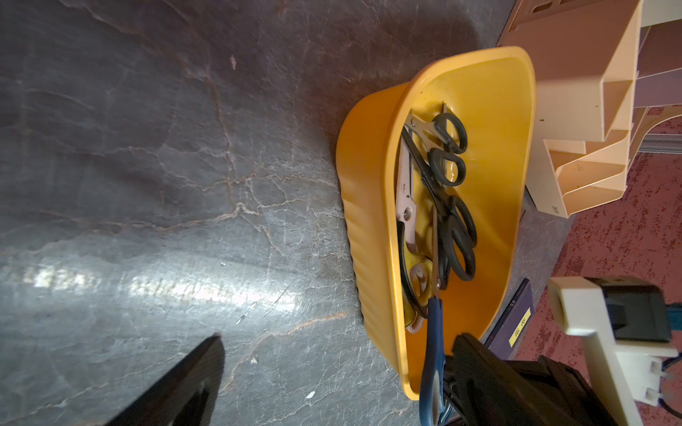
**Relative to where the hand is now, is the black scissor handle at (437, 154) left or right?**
right

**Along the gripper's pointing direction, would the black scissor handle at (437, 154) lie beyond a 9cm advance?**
yep

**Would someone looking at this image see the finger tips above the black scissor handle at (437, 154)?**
nope

